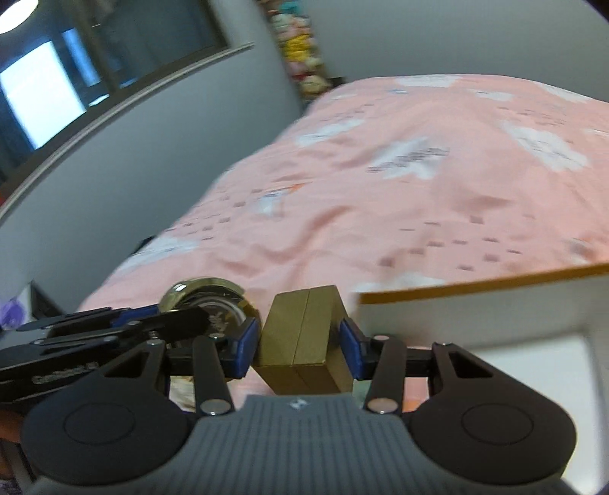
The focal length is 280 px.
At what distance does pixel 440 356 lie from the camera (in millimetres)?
78

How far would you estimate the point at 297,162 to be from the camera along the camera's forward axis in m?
0.667

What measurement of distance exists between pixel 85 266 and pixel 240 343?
4.490 ft

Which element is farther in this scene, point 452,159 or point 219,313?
point 452,159

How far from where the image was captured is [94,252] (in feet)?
3.550

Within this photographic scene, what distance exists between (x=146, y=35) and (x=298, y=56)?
1.063 meters

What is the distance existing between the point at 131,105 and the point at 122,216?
555mm

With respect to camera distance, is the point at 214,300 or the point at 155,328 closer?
the point at 155,328

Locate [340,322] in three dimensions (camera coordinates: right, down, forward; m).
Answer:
(0.019, 0.031, 0.132)

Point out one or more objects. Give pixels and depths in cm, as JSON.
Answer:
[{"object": "gold box", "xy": [305, 339], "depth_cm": 12.6}]

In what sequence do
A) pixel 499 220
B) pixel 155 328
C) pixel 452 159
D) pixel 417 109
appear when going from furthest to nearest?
1. pixel 417 109
2. pixel 452 159
3. pixel 499 220
4. pixel 155 328

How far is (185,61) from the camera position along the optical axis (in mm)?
1274

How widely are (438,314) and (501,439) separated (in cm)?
24.7

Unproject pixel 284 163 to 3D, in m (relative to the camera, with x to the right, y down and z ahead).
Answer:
(-0.040, -0.234, 0.683)

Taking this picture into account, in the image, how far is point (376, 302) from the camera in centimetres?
27.5

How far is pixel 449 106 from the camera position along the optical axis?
0.517 metres

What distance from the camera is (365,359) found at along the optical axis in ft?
0.310

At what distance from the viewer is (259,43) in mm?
1558
